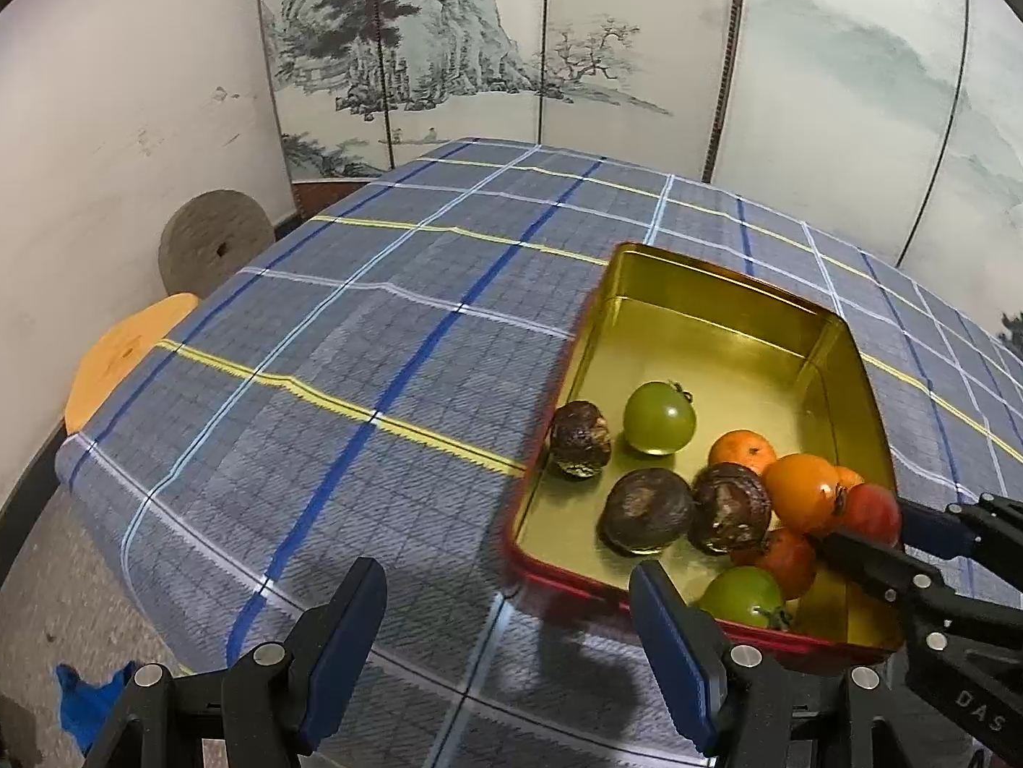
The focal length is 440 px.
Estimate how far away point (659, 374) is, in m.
0.26
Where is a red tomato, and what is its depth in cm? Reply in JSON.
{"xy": [870, 512], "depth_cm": 12.5}
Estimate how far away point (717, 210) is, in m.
0.45
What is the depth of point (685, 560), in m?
0.19
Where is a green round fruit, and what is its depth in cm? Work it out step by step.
Position in the image: (657, 414)
Endpoints: (659, 381), (659, 455)
Span in pixels = 455 - 381 = 74 px
Physical span: about 3.6 cm
Depth = focal length * physical span / span in pixels = 440 * 3.6 / 74 = 21.4 cm
